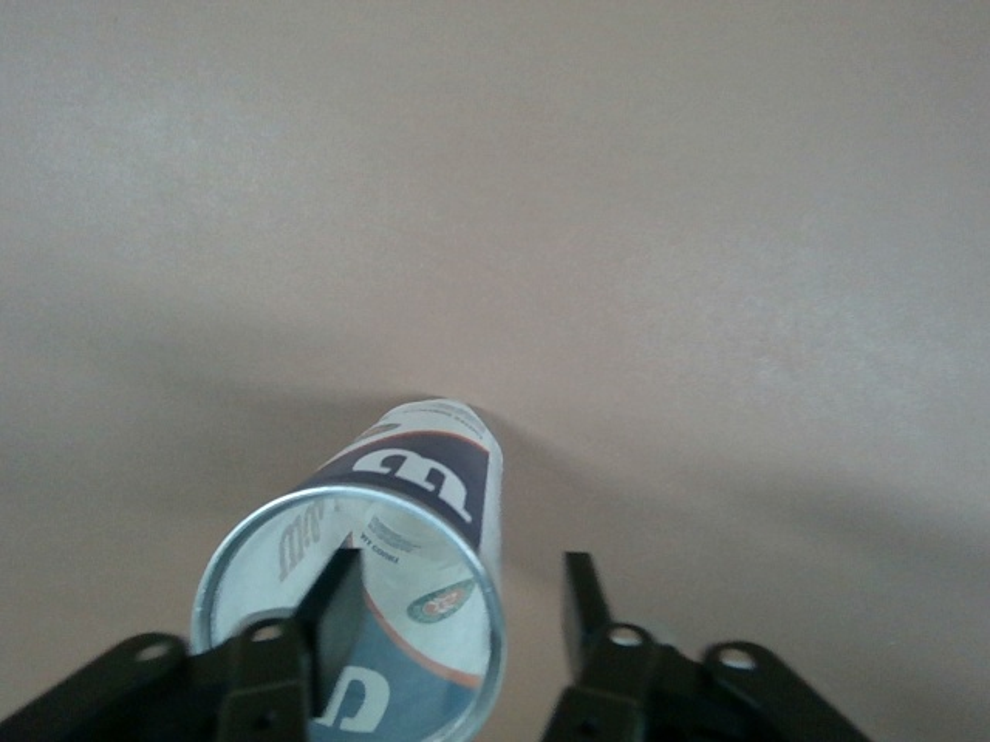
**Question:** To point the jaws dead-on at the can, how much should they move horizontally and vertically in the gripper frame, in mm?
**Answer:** left: 12 millimeters, then up: 33 millimeters

